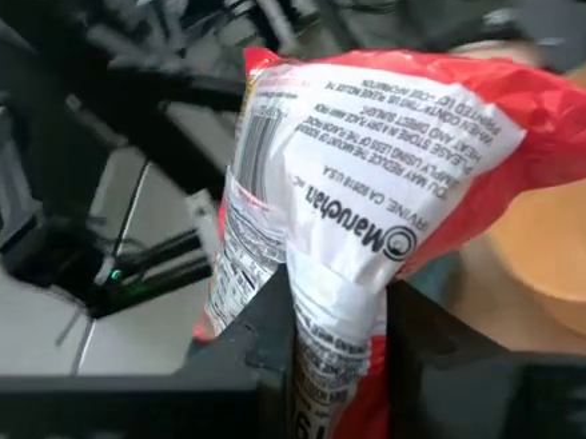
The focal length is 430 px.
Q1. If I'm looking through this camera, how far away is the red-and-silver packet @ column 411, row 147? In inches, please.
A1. 3.1 inches

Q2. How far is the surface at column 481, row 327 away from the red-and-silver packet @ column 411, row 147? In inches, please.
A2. 10.1 inches

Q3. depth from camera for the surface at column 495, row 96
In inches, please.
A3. 3.1 inches

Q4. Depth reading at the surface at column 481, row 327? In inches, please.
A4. 11.6 inches

